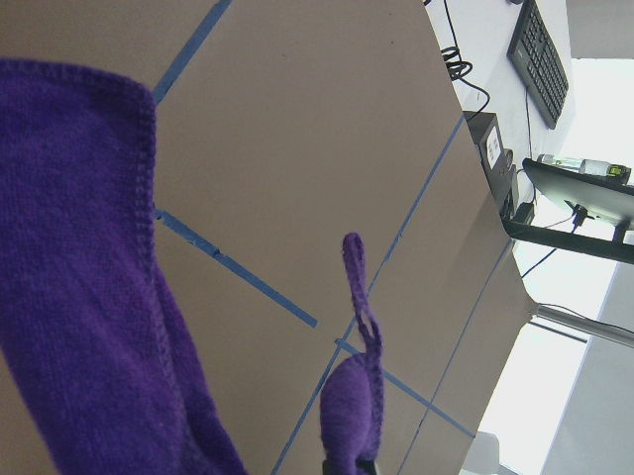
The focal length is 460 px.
Comparing the spot at 245,39 with the spot at 532,33, the nearer to the camera is the spot at 245,39.
Comparing the spot at 411,167 with the spot at 209,26, the nearer to the camera is the spot at 209,26.
Comparing the spot at 242,68 with the spot at 363,57, the nearer to the camera is the spot at 242,68.
The distance between the camera and the spot at 204,75 comes out to 372 millimeters.
